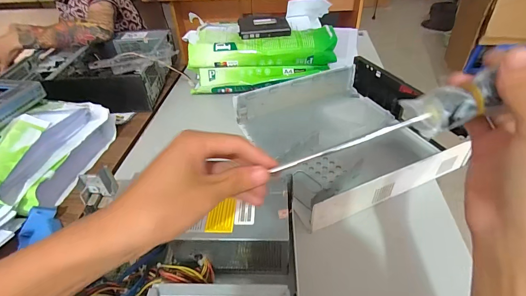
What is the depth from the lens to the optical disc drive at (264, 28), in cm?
80.2
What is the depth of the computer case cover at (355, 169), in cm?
59.0
